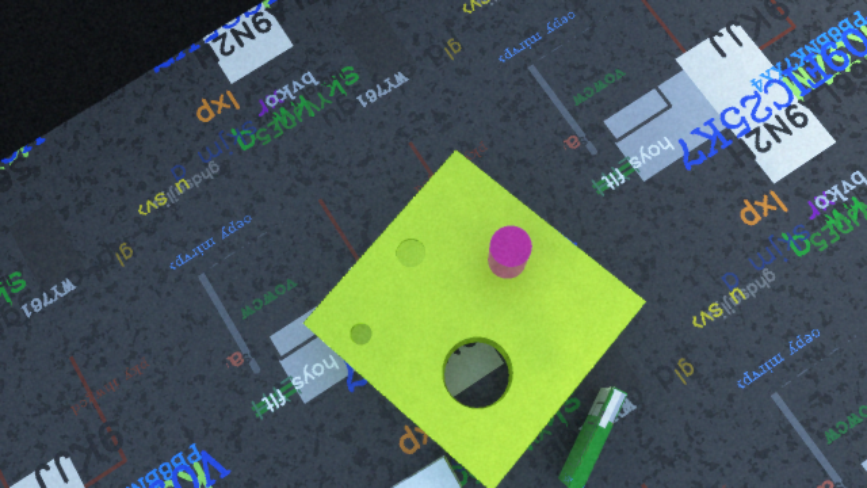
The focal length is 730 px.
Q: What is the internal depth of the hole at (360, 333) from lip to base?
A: 0.005 meters.
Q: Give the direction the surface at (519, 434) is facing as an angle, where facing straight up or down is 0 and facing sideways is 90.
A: 0°.
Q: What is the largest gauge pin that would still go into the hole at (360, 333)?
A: 0.012 meters.
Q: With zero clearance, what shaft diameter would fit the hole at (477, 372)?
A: 0.037 meters.
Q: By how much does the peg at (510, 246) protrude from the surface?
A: 0.037 meters.
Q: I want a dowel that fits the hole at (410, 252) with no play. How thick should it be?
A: 0.016 meters.
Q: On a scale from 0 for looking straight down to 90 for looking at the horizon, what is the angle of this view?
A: 12°.
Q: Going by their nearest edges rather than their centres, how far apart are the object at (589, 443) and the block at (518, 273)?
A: 0.014 meters.
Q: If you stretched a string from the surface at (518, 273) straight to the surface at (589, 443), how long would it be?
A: 0.093 meters.
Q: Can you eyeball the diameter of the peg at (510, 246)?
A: 0.021 meters.
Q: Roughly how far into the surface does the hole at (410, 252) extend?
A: 0.003 meters.
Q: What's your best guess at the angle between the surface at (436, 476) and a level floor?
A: 0°.
